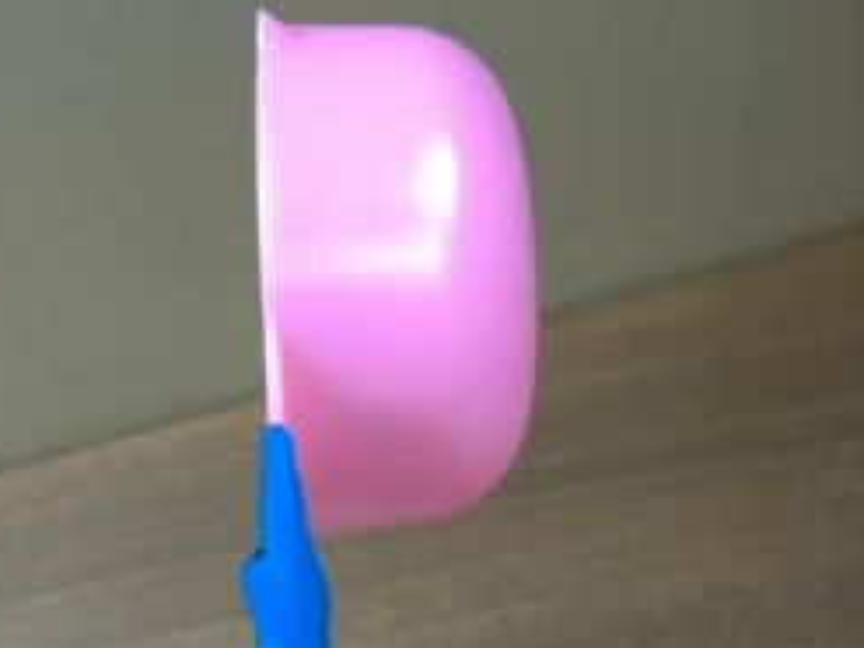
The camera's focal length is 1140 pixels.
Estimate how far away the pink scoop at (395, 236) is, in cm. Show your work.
Physical size ≈ 6.0 cm
Edge pixels: (386, 30), (409, 520)
Size in pixels = √((409 − 386)² + (520 − 30)²) = 491 px
Depth = focal length × physical size / size in pixels = 1140 × 6.0 / 491 = 13.9 cm
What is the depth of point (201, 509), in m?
0.588
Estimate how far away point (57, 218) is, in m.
0.543
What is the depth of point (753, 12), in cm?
49.2
